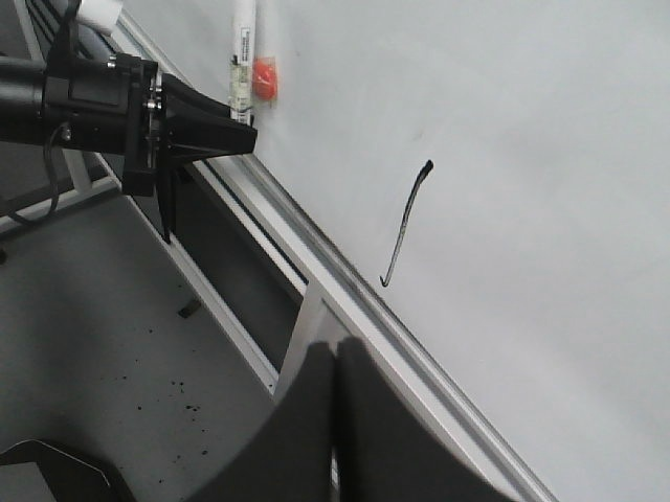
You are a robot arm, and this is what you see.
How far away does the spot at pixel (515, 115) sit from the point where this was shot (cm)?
The spot at pixel (515, 115) appears at a camera distance of 22.7 cm.
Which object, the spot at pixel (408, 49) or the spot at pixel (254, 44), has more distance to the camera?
Between the spot at pixel (408, 49) and the spot at pixel (254, 44), the greater distance from the camera belongs to the spot at pixel (254, 44).
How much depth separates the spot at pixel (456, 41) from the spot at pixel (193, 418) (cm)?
The extra depth of the spot at pixel (193, 418) over the spot at pixel (456, 41) is 88.5 cm.
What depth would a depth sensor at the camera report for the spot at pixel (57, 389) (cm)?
From the viewpoint of this photo, the spot at pixel (57, 389) is 108.8 cm away.
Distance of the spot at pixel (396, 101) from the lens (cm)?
The spot at pixel (396, 101) is at a depth of 27.9 cm.
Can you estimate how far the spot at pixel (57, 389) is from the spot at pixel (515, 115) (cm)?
The real-world distance between the spot at pixel (515, 115) and the spot at pixel (57, 389) is approximately 115.3 cm.
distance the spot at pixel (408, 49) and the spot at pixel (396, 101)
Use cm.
The straight-line distance between the spot at pixel (408, 49) and the spot at pixel (396, 101) is 3.0 cm.
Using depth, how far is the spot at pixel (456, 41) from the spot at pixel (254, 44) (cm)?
The real-world distance between the spot at pixel (456, 41) and the spot at pixel (254, 44) is approximately 17.4 cm.
